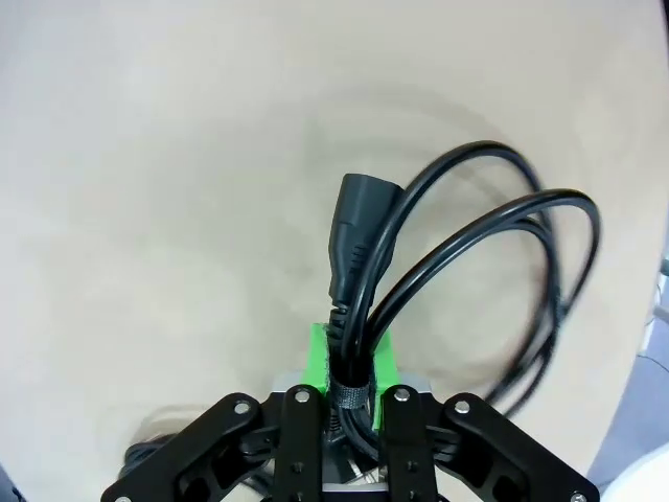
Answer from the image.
Q1. Checking: how far is pixel (274, 75) from my camera right now? (Unit: cm)
A1. 15.8

Q2. From where this photo was taken, how far away is pixel (134, 179)? (Unit: cm)
A2. 16.8

Q3. What's the z-distance of pixel (411, 104) from the camera? (Unit: cm)
A3. 16.5

Q4. What distance separates pixel (564, 365) from the camera? (Unit: cm)
A4. 22.0

Q5. What's the distance to pixel (525, 235) from the camera position? (Unit: cm)
A5. 18.9

Q6. Depth estimate for pixel (396, 110), please. (Unit: cm)
A6. 16.6

